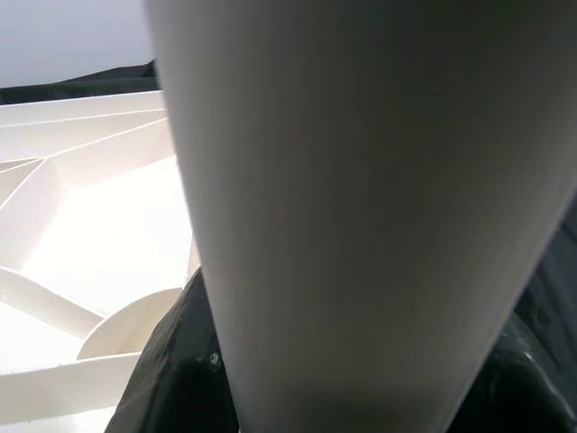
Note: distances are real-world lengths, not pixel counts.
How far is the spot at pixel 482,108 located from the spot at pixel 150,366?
0.061 metres
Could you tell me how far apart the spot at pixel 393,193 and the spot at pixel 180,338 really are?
0.042 metres
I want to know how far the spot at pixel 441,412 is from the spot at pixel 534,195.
0.041 metres
